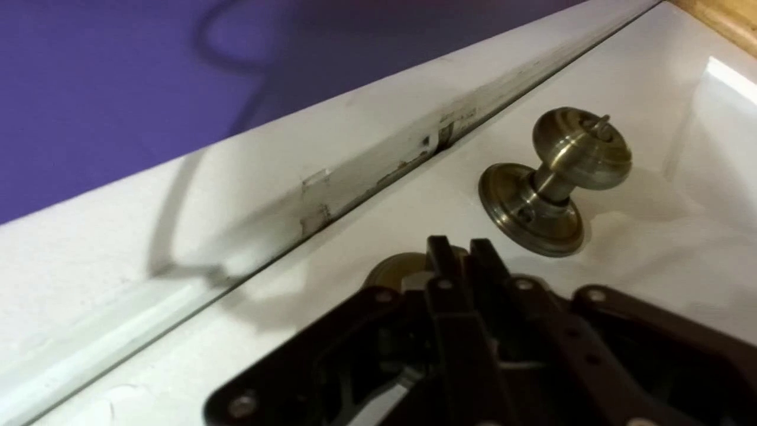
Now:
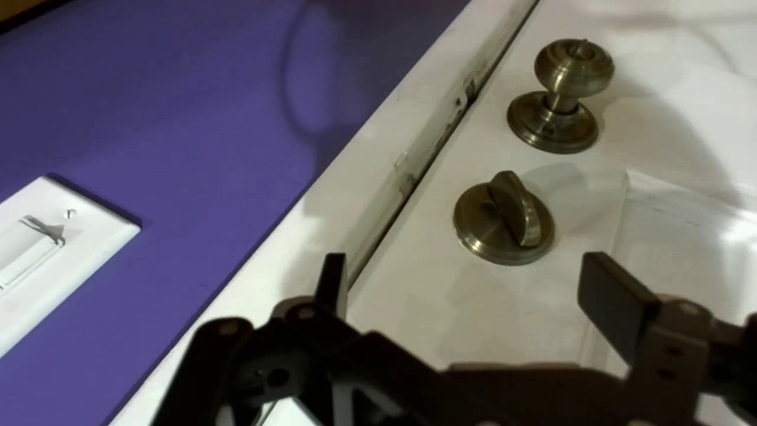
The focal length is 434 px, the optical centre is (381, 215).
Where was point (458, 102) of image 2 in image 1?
[425, 140]
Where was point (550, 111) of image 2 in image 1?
[534, 192]
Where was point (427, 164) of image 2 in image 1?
[356, 200]
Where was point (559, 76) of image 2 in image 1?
[564, 148]
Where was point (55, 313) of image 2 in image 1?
out of view
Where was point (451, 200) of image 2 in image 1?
[368, 261]
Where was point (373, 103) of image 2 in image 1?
[318, 101]
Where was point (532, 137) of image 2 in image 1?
[503, 217]
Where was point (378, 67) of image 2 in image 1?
[345, 66]
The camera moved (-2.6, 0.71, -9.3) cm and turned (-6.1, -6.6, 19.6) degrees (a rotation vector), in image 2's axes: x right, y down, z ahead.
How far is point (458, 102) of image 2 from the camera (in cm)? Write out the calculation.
In image 1: (425, 140)
Lens distortion: small
Corrected for the turn = (425, 140) rotated by (6.1, 6.6, -19.6) degrees = (440, 71)
Disparity in y = 71 − 102 = -31 px
Pixels from centre = 71 − 215 = -144 px
Depth = (focal length × move down − pixels from centre × move ahead) ÷ disparity = (434 × 0.71 − (-144) × (-9.3)) ÷ (-31) = (308.14 − 1339.2) ÷ (-31) = -1031.06 ÷ (-31) = 33.3 cm
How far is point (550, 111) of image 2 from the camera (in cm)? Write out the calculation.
In image 1: (534, 192)
Lens distortion: small
Corrected for the turn = (534, 192) rotated by (6.1, 6.6, -19.6) degrees = (569, 81)
Disparity in y = 81 − 111 = -30 px
Pixels from centre = 81 − 215 = -134 px
Depth = (focal length × move down − pixels from centre × move ahead) ÷ disparity = (434 × 0.71 − (-134) × (-9.3)) ÷ (-30) = (308.14 − 1246.2) ÷ (-30) = -938.06 ÷ (-30) = 31.3 cm
